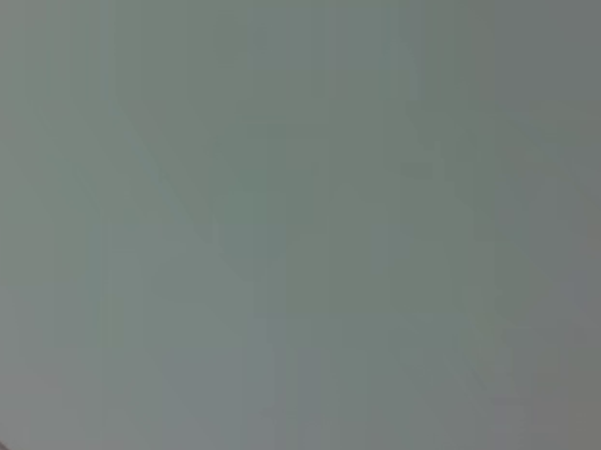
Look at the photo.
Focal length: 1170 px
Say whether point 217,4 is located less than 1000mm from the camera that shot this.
Yes.
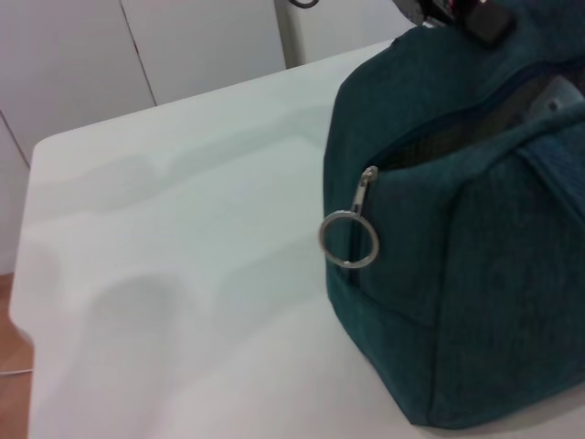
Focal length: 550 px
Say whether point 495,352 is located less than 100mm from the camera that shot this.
No.
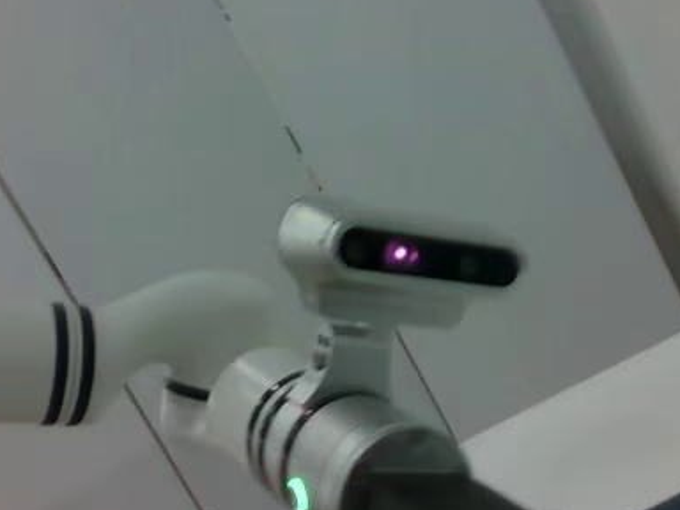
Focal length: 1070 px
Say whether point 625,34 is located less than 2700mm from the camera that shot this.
Yes.
